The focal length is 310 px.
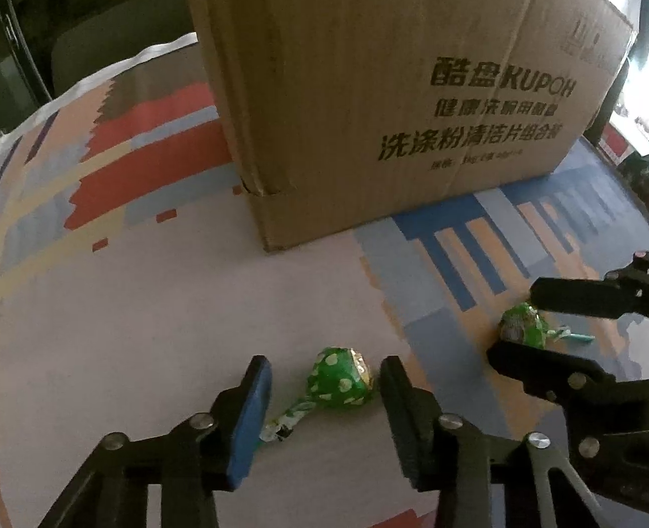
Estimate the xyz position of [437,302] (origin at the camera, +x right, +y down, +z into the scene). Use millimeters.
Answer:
(54, 18, 140)

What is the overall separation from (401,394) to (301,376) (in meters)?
0.048

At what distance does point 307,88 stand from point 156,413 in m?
0.140

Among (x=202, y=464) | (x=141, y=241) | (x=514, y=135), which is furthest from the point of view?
(x=141, y=241)

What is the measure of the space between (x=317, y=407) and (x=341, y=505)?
0.044 meters

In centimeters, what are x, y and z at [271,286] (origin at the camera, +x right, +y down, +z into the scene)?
(-2.5, 1.1, 14.3)

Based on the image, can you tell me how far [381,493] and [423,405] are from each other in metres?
0.052

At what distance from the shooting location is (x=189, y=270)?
0.484 ft

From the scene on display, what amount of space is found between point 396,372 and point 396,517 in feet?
0.213

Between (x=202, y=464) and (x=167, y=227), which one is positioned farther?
(x=167, y=227)

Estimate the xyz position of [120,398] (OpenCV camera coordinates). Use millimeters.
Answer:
(-98, 62, 113)

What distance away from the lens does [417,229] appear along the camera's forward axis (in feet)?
0.526

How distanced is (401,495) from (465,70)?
6.47 inches

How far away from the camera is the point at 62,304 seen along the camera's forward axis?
0.137 meters

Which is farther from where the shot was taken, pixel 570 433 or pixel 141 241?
pixel 141 241

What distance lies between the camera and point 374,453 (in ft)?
0.347

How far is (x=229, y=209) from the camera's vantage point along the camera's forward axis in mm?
167

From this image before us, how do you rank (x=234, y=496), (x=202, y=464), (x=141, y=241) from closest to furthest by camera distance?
(x=202, y=464) < (x=234, y=496) < (x=141, y=241)

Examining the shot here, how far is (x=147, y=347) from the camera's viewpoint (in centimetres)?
12.7

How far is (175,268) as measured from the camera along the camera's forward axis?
14.8 centimetres

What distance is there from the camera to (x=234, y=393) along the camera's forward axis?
0.284ft

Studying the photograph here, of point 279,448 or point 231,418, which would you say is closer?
point 231,418

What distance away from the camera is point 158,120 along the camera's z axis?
224mm
